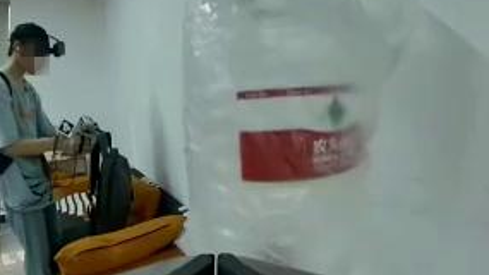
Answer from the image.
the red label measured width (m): 0.052
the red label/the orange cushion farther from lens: orange cushion
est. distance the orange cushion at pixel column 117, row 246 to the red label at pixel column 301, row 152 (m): 0.856
